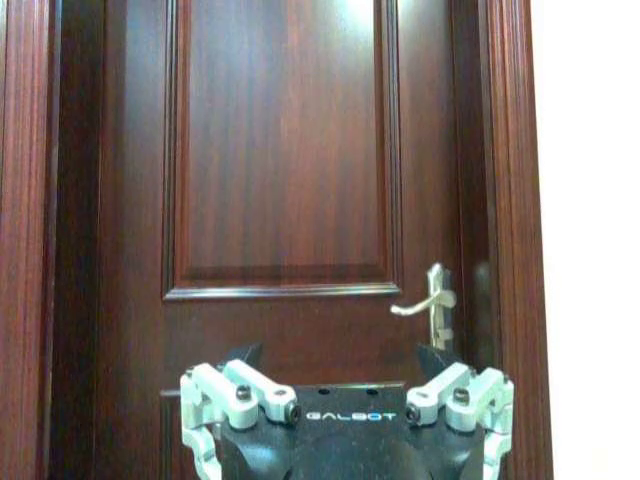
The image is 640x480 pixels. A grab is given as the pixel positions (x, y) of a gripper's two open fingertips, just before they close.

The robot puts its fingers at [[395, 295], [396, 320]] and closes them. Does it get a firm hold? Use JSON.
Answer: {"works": false, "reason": "off_balance"}

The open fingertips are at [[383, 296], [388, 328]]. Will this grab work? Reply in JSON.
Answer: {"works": false, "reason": "off_balance"}

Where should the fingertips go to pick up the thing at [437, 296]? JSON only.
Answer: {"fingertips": [[418, 292], [420, 315]]}

